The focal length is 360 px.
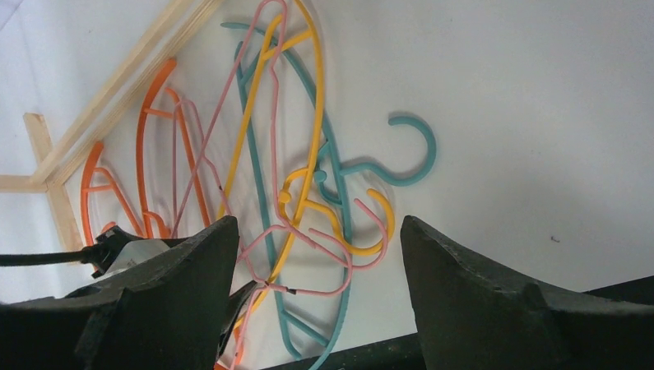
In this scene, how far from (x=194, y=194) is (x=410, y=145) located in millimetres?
259

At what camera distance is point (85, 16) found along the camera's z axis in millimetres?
526

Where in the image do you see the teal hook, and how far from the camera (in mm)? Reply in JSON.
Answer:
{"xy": [432, 149], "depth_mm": 289}

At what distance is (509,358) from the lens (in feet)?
0.215

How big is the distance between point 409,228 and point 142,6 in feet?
1.635

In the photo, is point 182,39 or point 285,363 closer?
point 285,363

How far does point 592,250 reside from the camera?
0.242 m

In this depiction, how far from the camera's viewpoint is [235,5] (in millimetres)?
386

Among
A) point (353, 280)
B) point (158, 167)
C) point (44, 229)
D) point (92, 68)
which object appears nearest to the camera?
point (353, 280)

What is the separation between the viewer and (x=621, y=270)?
23.5cm

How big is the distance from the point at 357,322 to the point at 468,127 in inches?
7.61

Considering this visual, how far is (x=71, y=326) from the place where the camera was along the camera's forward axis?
0.049 m

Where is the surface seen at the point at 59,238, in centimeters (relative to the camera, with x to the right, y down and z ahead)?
(-40.2, 8.1, 52.4)

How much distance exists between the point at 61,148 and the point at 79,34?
182 millimetres

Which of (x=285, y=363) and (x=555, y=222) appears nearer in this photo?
(x=555, y=222)

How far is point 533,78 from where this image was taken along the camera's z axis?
0.257 m

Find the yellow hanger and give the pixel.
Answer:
(318, 131)

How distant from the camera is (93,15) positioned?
517 mm

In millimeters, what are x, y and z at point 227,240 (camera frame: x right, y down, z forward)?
(-37, 20, 130)
